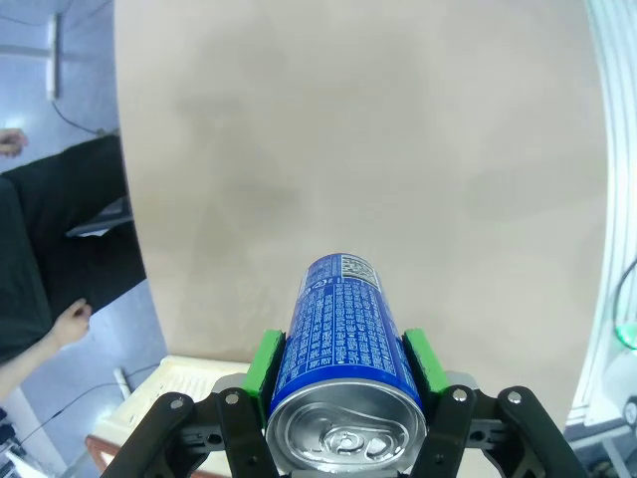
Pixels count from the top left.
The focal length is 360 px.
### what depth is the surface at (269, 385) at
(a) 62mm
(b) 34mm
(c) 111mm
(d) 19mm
c

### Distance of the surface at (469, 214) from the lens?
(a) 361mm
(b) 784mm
a

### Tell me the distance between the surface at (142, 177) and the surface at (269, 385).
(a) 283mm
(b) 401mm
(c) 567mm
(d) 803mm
b

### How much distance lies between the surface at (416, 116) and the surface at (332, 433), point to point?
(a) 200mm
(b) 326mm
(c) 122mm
b

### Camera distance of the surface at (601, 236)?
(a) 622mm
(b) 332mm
b

